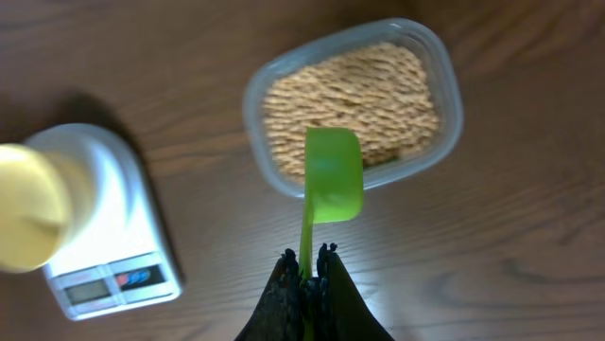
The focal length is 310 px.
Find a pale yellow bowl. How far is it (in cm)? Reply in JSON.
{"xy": [34, 197], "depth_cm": 32.3}
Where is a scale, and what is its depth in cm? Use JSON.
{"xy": [110, 273], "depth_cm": 34.7}
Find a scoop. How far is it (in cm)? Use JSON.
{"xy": [324, 186], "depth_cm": 12.1}
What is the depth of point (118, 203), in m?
0.317
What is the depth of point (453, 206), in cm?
30.1
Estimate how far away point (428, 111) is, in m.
0.248
